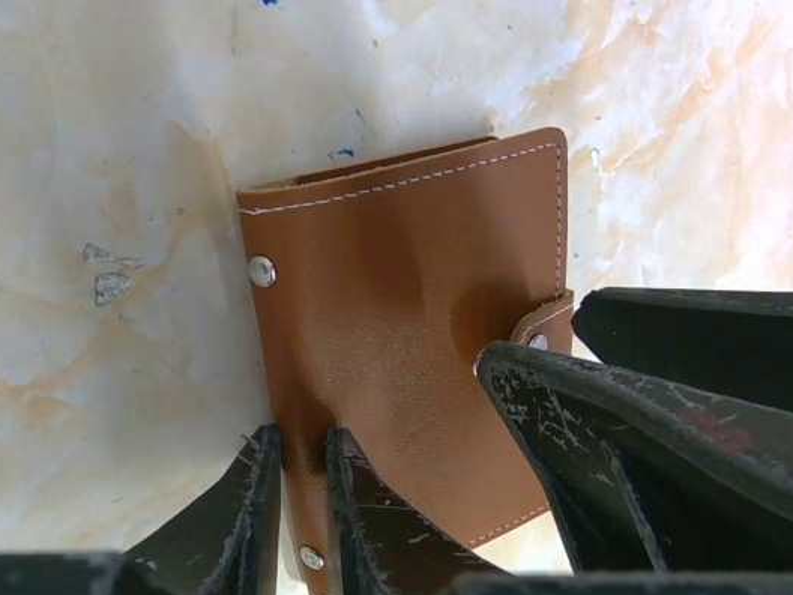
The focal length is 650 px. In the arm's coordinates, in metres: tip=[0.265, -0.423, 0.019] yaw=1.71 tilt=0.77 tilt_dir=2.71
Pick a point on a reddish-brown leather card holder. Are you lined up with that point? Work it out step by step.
Reddish-brown leather card holder: at (409, 244)
Going straight down, the gripper lands at: (286, 433)
Error right in the picture ≈ 0.023 m
Error up in the picture ≈ 0.045 m
Picture right, in the arm's axes = (cos(yaw), sin(yaw)) = (cos(1.71), sin(1.71)) = (-0.139, 0.990)
Picture up, in the arm's axes = (-sin(yaw), cos(yaw)) = (-0.990, -0.139)
Move = error right × picture right + error up × picture up = 0.023 × (-0.139, 0.990) + 0.045 × (-0.990, -0.139) = (-0.048, 0.017) m
Goal = tip + move = (0.265, -0.423) + (-0.048, 0.017) = (0.217, -0.406) m
Distance to move = √((-0.048)² + 0.017²) = 0.051 m
Lined up (within 0.02 m)? 0.051 ≥ 0.02, so no
